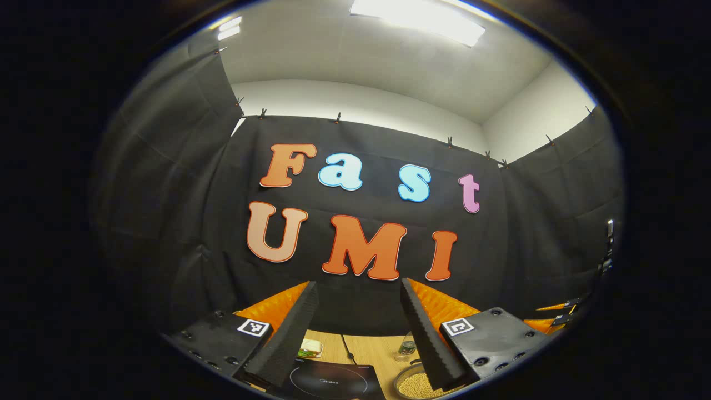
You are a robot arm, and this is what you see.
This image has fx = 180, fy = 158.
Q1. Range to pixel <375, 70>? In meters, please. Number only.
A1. 2.062

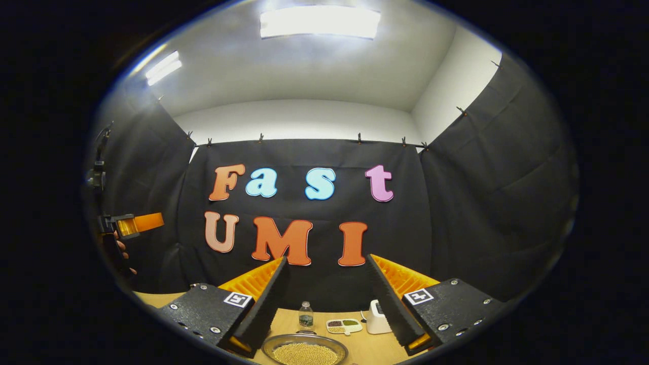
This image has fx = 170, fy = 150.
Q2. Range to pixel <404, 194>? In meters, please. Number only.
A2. 1.029

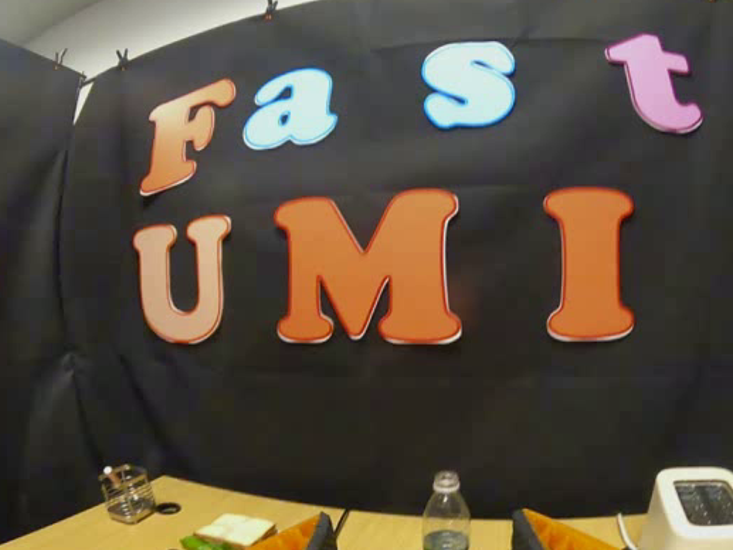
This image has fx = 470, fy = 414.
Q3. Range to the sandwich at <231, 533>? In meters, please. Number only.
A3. 0.529

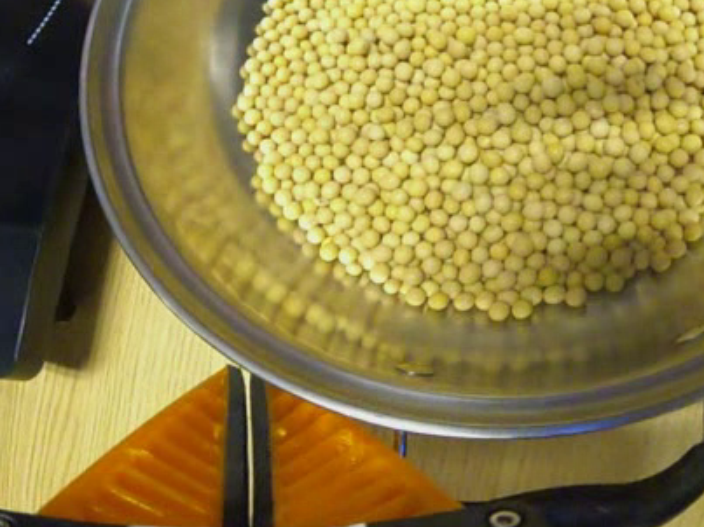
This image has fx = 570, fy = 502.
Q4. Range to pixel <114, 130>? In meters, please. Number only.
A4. 0.155

